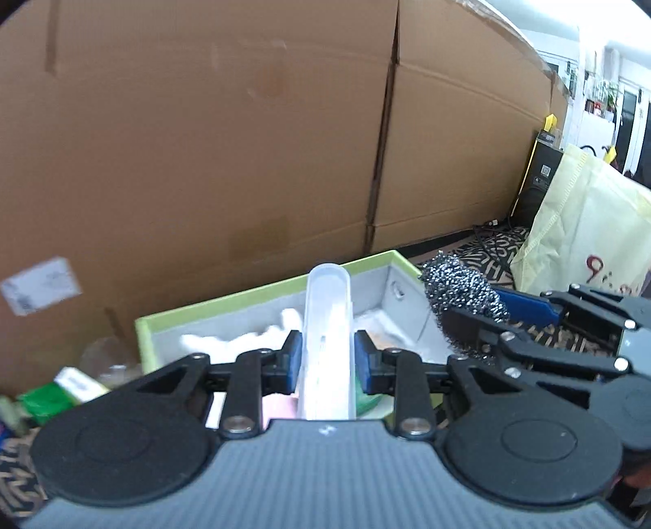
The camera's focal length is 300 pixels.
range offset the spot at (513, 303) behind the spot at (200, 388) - 80 mm.
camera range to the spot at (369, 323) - 369 mm.
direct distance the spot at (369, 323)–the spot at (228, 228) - 202 mm.
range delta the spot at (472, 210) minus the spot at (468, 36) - 240 mm.
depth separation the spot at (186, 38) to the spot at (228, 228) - 119 mm.
